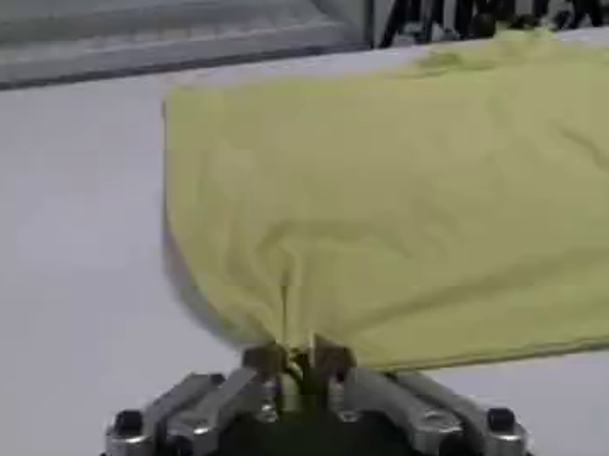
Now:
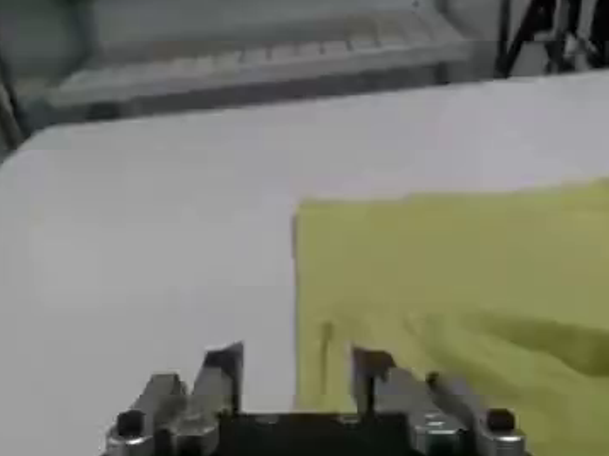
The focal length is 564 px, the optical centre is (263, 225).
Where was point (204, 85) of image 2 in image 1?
[57, 72]
